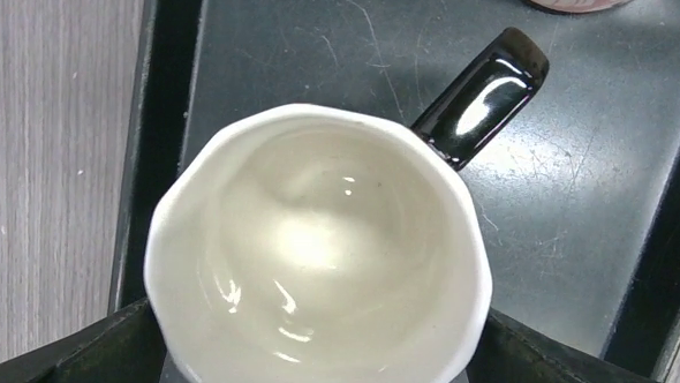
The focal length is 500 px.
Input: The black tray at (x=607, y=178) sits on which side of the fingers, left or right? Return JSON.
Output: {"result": "right"}
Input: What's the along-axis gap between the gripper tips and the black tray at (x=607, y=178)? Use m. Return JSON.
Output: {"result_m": 0.077}
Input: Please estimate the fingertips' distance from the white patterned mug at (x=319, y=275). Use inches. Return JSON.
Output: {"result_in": 0.5}
